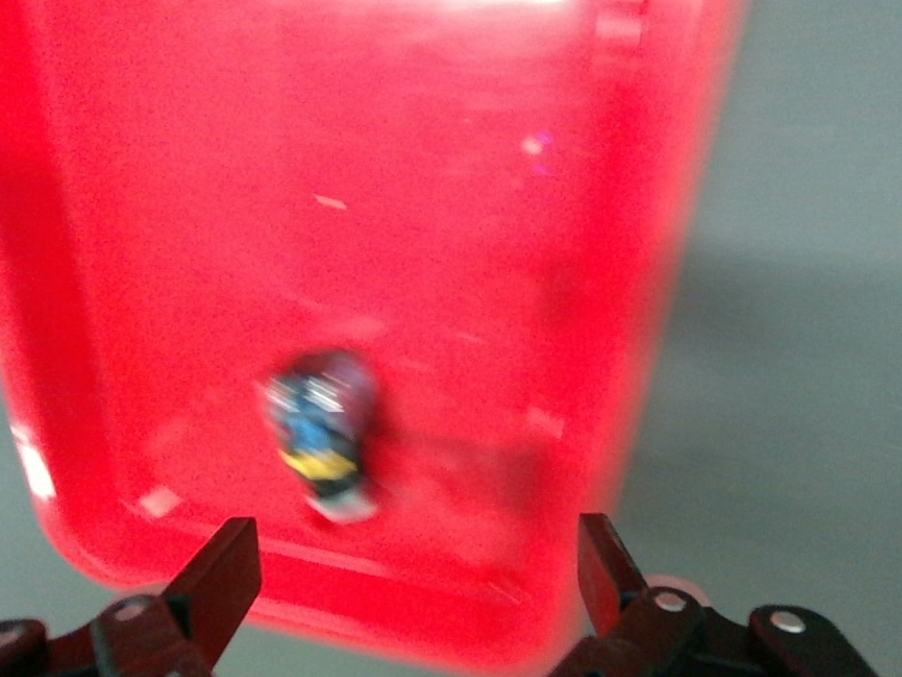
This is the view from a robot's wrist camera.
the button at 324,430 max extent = 80 mm.
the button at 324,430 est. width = 40 mm.
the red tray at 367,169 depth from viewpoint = 210 mm.
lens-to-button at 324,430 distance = 227 mm.
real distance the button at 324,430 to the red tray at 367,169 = 106 mm.
